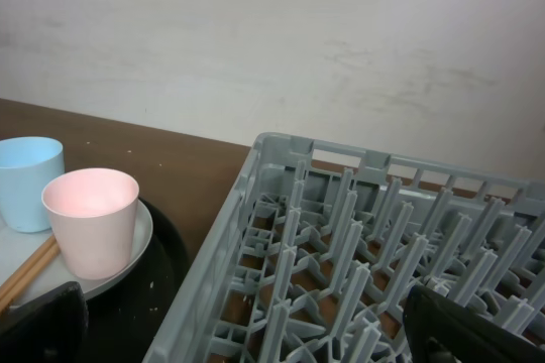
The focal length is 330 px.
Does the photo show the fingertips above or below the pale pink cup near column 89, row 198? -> below
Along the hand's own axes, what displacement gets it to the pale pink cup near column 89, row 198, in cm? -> left: 14.7 cm; down: 7.5 cm; forward: 20.6 cm
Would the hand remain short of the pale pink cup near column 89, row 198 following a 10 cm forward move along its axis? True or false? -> true
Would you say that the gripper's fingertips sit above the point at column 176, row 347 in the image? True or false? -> true
